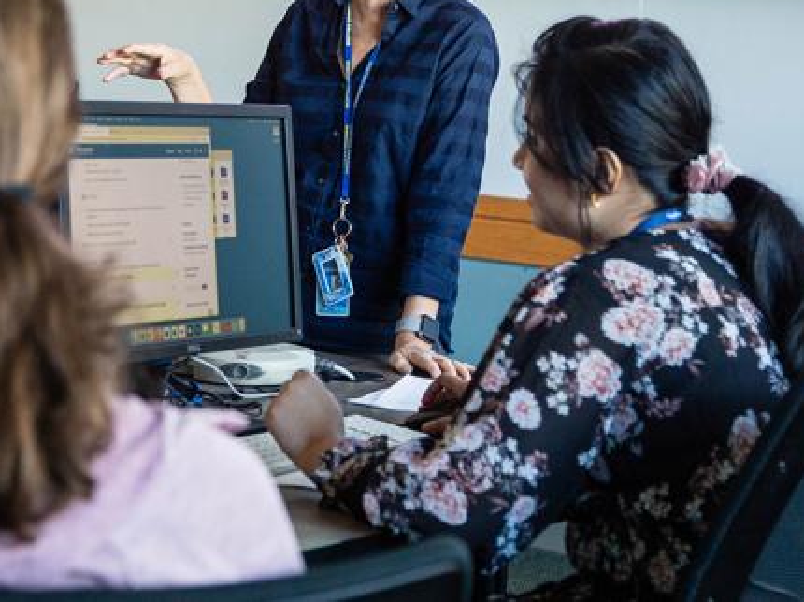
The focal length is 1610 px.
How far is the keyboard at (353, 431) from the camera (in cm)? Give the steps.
Edges: (263, 462), (421, 432)
Real span ≈ 18.8 cm
Apparent span = √((421 - 263)² + (462 - 432)²) = 161 px
Distance = focal length × real span / apparent span = 1610 × 18.8 / 161 = 188.0 cm
